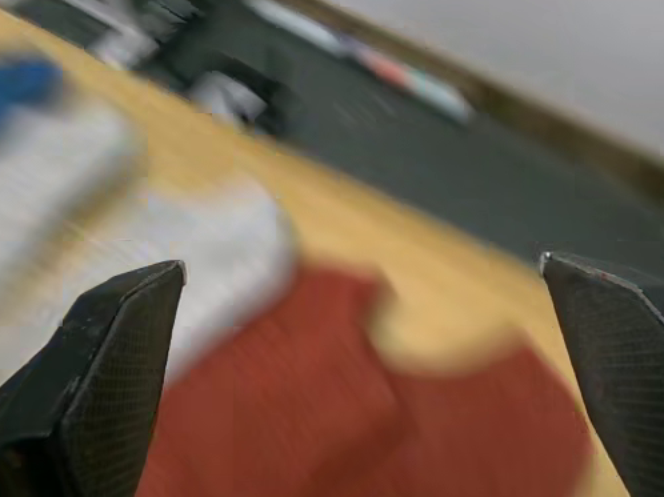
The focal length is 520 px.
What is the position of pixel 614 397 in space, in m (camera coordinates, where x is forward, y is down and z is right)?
(0.083, 0.023, 0.044)

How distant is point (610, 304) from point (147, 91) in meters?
0.332

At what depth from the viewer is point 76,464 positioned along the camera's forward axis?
0.061 m

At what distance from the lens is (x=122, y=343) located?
74mm

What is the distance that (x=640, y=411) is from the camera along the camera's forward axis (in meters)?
0.076

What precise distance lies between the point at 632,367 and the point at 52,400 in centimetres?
7.8

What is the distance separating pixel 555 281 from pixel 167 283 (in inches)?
2.96

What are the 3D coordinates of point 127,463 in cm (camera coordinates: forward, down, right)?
(7.7, 3.1, -3.0)

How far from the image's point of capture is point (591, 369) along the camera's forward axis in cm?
9.0

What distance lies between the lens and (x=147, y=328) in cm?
8.5

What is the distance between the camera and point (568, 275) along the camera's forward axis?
9.8 cm

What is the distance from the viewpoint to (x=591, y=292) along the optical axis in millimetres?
89

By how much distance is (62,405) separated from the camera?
2.35 inches

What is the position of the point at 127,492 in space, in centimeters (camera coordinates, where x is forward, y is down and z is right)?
(7.7, 3.6, -3.0)

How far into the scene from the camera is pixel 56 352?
0.220 feet

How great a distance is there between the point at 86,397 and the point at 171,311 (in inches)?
1.51
